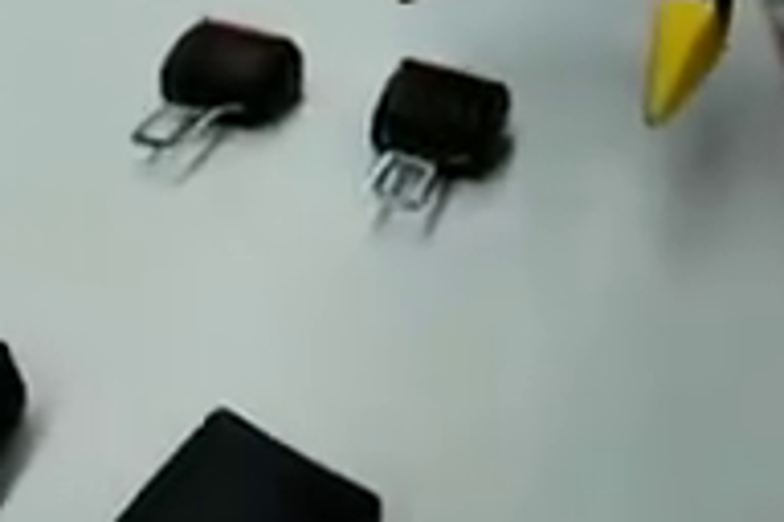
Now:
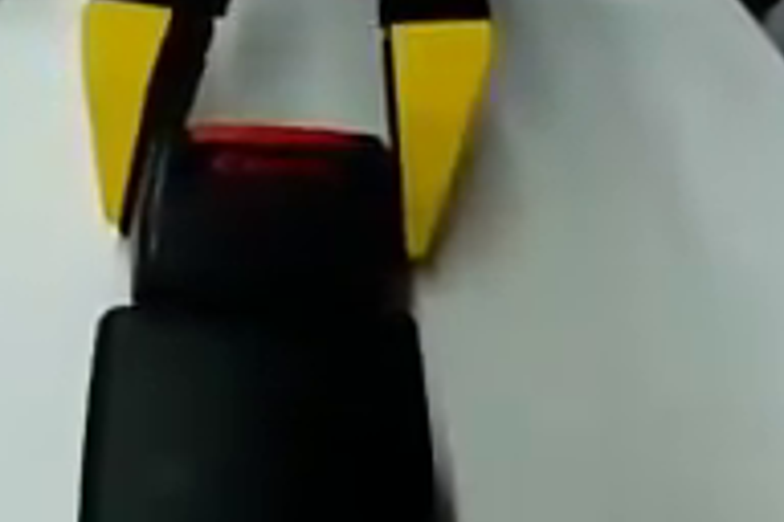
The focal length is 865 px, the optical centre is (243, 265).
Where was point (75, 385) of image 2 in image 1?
[175, 452]
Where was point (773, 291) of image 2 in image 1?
out of view
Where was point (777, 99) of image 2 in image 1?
out of view
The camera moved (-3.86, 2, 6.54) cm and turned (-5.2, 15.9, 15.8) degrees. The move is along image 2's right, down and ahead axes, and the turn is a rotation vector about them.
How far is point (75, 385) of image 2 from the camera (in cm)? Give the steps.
In image 1: (175, 452)
Lens distortion: small
Corrected for the turn = (175, 452) rotated by (5.2, -15.9, -15.8) degrees = (-26, 425)
Disparity in x = -26 − 75 = -101 px
Pixels from centre = -26 − 243 = -269 px
Depth = (focal length × move right − pixels from centre × move ahead) / disparity = (865 × (-3.86) − (-269) × 6.54) / (-101) = (-3338.9 − (-1759.26)) / (-101) = -1579.64 / (-101) = 15.6 cm
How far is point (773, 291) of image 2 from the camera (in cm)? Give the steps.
In image 1: out of view, so can't triangulate
Depth by eye ≈ 17.6 cm
